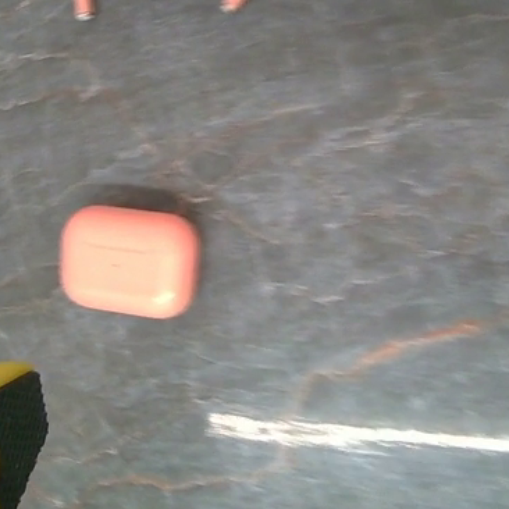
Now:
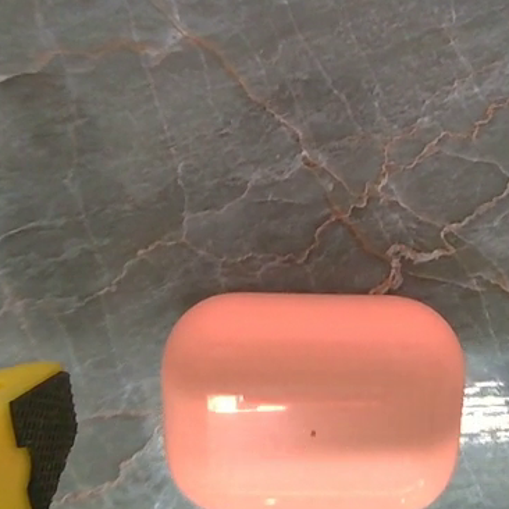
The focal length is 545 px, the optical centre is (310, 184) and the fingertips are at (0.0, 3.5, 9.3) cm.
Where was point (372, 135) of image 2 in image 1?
[174, 138]
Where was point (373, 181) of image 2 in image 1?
[174, 161]
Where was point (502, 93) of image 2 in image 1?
[235, 122]
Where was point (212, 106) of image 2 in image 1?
[106, 121]
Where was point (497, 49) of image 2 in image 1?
[233, 101]
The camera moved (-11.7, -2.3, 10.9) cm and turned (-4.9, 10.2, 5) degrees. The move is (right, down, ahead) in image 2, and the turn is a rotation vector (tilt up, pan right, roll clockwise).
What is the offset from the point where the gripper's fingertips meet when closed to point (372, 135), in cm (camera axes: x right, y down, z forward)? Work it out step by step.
Same point in image 1: (174, 138)
Lens distortion: small
With the camera's turn undone = (174, 138) rotated by (4.9, -10.2, -5) degrees = (57, 103)
Disparity in x = 57 − 372 = -315 px
Pixels from centre = 57 − 310 = -253 px
Depth = (focal length × move right − pixels from centre × move ahead) ÷ disparity = (545 × (-11.7) − (-253) × 10.9) ÷ (-315) = (-6376.5 − (-2757.7)) ÷ (-315) = -3618.8 ÷ (-315) = 11.5 cm
Right of the camera = (x − centre x) × depth ÷ focal length = (372 − 310) × 11.5 ÷ 545 = 1.3 cm
Down from the camera = (y − centre y) × depth ÷ focal length = (135 − 184) × 11.5 ÷ 545 = -1.0 cm
Offset = (right, down, depth) − fingertips = (1.3, -1.0, 11.5) − (0.0, 3.5, 9.3) = (1.3, -4.5, 2.2) cm
Between the fingers? no
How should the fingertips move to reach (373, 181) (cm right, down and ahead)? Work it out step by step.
Same point in image 1: (174, 161)
Lens distortion: small
With the camera's turn undone = (174, 161) rotated by (4.9, -10.2, -5) degrees = (60, 128)
Disparity in x = 60 − 373 = -313 px
Pixels from centre = 60 − 310 = -250 px
Depth = (focal length × move right − pixels from centre × move ahead) ÷ disparity = (545 × (-11.7) − (-250) × 10.9) ÷ (-313) = (-6376.5 − (-2725)) ÷ (-313) = -3651.5 ÷ (-313) = 11.7 cm
Right of the camera = (x − centre x) × depth ÷ focal length = (373 − 310) × 11.7 ÷ 545 = 1.4 cm
Down from the camera = (y − centre y) × depth ÷ focal length = (181 − 184) × 11.7 ÷ 545 = -0.1 cm
Offset = (right, down, depth) − fingertips = (1.4, -0.1, 11.7) − (0.0, 3.5, 9.3) = (1.4, -3.6, 2.4) cm
Between the fingers? no
